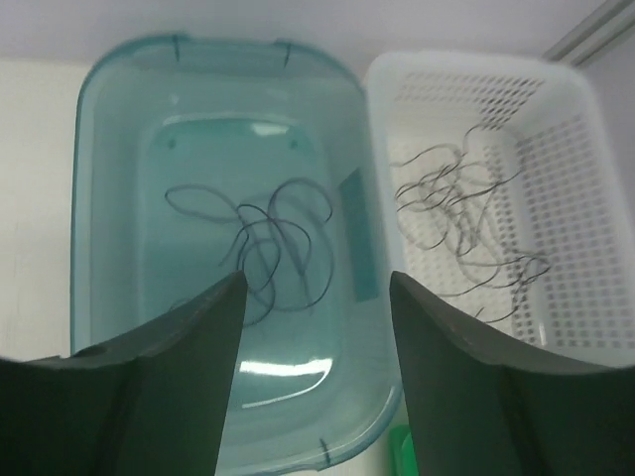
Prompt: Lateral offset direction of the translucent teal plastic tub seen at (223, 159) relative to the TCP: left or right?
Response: left

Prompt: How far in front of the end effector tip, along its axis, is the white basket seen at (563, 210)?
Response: ~22.5 cm

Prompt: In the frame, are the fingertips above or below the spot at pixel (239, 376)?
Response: above

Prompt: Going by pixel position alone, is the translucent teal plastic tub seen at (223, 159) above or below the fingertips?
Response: above

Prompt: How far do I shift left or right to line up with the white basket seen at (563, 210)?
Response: 27.9 cm right

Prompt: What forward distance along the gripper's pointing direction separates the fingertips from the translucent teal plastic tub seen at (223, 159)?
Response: ~24.9 cm

